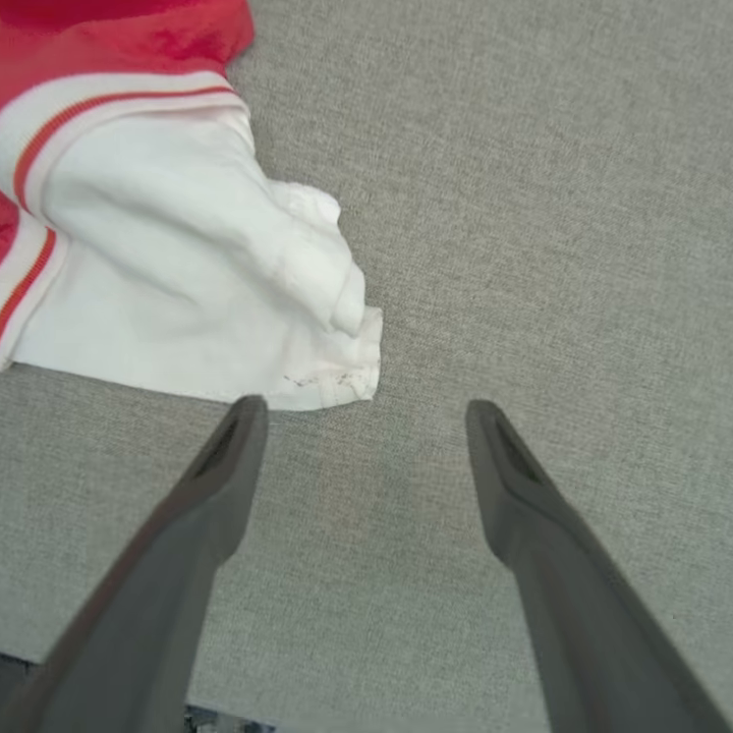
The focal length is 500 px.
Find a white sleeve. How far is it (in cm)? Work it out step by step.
Location: (205, 301)
Edge pixels: (191, 395), (238, 109)
Span in the image = sqrt((238 - 191)^2 + (395 - 109)^2) = 290 px
Physical span: about 9.3 cm
Distance = focal length * physical span / span in the image = 500 * 9.3 / 290 = 16.0 cm
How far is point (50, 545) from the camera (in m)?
0.18
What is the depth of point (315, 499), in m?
0.18
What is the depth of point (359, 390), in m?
0.17
